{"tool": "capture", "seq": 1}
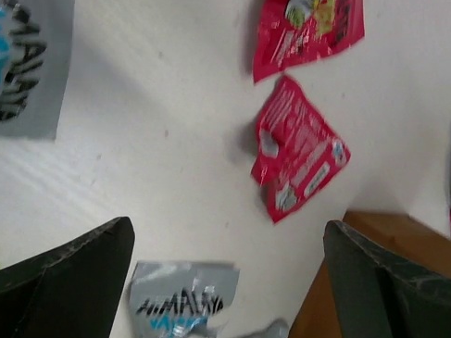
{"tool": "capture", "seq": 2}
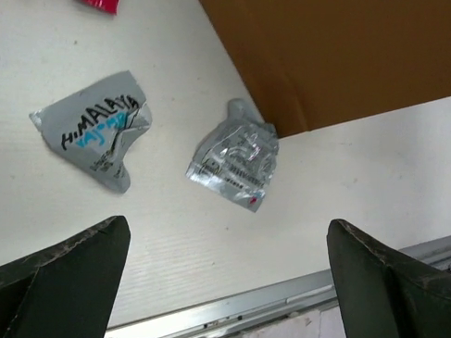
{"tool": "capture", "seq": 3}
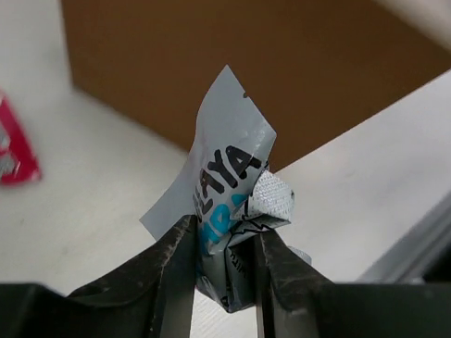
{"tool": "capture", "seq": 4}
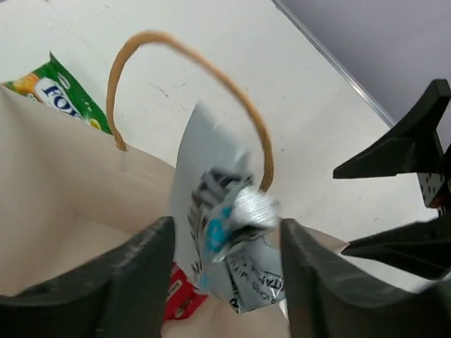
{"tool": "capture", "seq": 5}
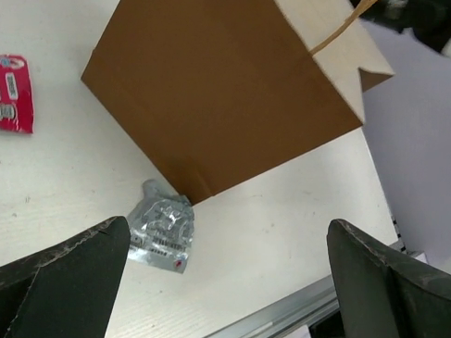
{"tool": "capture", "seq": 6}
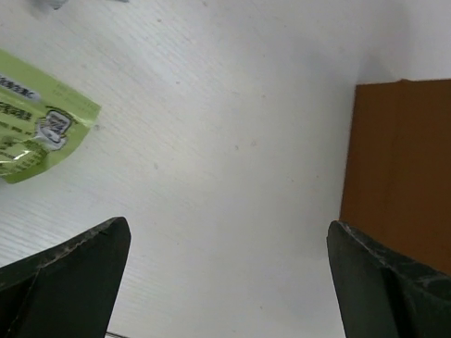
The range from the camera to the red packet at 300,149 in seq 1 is 0.27 m.
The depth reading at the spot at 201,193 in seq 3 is 0.13 m.
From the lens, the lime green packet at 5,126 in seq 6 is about 0.22 m away.
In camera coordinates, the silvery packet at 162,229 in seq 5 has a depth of 0.44 m.
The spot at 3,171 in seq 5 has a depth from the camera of 0.37 m.
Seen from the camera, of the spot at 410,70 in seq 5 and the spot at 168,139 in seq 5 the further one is the spot at 410,70 in seq 5.
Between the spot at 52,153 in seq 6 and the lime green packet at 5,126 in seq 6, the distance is 0.03 m.
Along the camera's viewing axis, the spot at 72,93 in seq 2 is 0.31 m out.
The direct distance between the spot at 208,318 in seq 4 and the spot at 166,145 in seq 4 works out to 0.23 m.
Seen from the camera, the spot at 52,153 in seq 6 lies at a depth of 0.23 m.
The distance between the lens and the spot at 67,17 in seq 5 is 0.46 m.
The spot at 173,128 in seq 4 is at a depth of 0.51 m.
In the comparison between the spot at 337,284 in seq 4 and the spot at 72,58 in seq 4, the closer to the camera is the spot at 337,284 in seq 4.
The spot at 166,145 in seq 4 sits 0.50 m from the camera.
